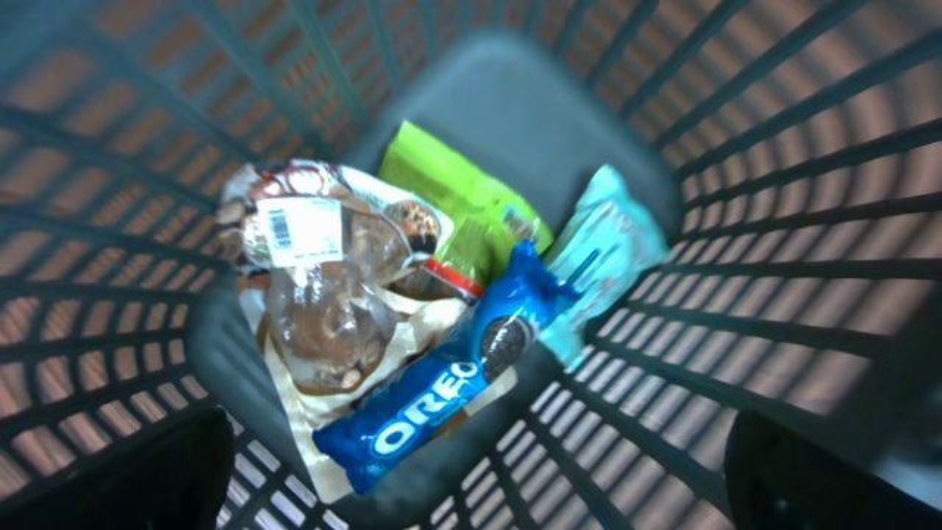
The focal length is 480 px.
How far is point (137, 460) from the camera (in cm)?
7.2
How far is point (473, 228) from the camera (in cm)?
33.0
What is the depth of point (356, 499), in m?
0.340
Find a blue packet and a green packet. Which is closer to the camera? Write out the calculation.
Blue packet: at (368, 440), depth ≈ 28.7 cm
Green packet: at (427, 168), depth ≈ 34.6 cm
Depths: 28.7 < 34.6
Answer: blue packet
